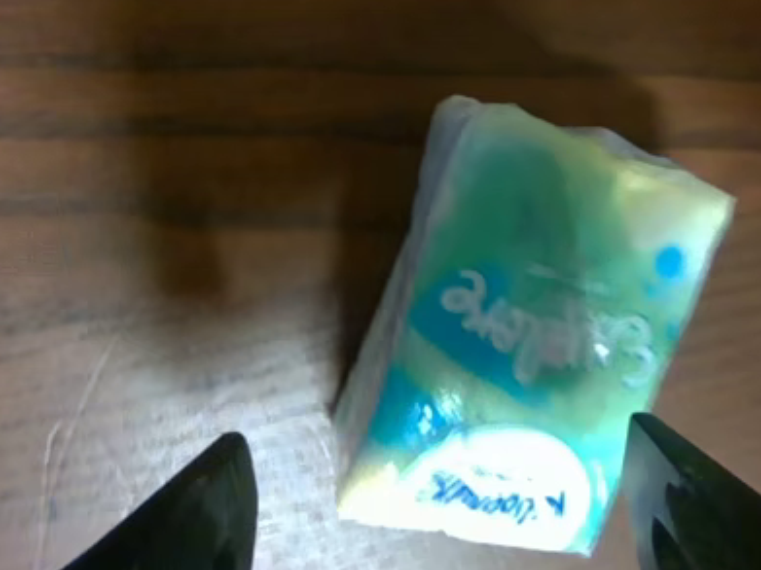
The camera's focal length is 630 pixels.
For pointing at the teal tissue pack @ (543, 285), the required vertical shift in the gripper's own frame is up.
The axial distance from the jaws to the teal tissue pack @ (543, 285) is 2.0 cm.
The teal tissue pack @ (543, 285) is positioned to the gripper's right.
